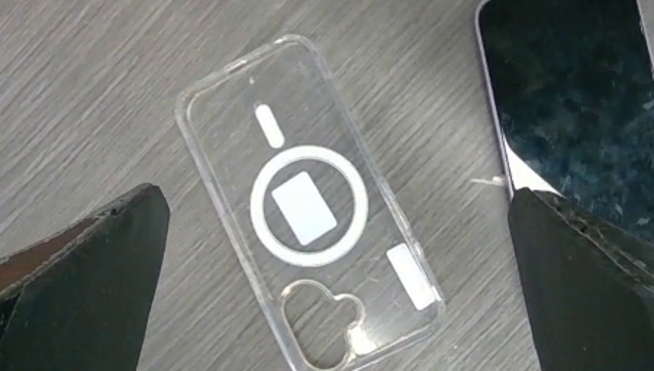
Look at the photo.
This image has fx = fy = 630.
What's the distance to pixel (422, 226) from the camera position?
Estimated at 0.287 meters.

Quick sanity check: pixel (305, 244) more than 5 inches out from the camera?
yes

